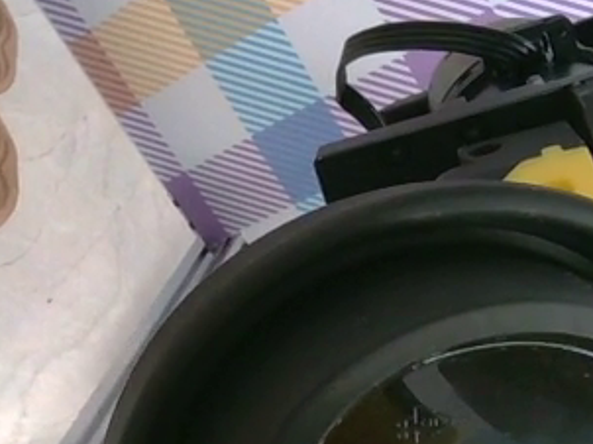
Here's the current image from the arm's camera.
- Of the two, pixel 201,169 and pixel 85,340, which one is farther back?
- pixel 201,169
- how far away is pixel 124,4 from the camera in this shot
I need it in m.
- 0.782 meters
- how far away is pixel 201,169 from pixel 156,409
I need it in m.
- 0.770 meters
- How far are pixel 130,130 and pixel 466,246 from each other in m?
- 0.786 meters
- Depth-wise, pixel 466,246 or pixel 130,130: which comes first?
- pixel 466,246
